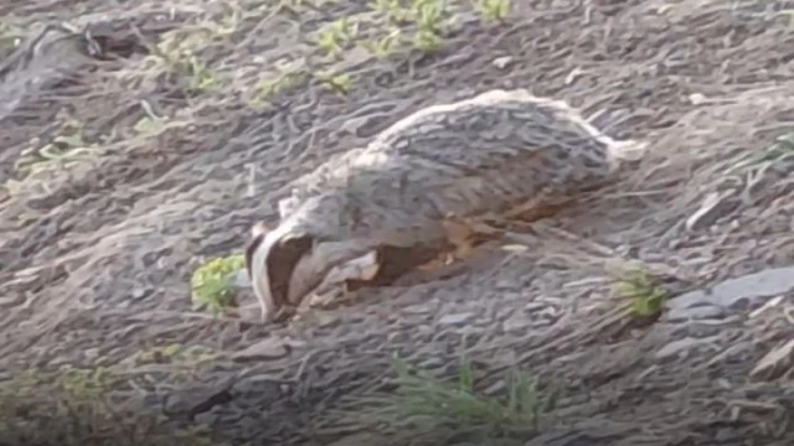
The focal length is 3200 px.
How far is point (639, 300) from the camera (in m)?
4.921
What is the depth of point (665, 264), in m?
4.933
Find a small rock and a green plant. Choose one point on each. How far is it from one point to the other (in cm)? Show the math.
Small rock: at (682, 346), depth ≈ 489.7 cm
Green plant: at (458, 404), depth ≈ 492.8 cm
Offset across the image ≈ 35.5 cm
Depth offset = 492.8 − 489.7 = 3.1 cm
Distance = √(offset across the image² + depth offset²) = √(35.5² + 3.1²) = 35.6 cm
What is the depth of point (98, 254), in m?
5.217
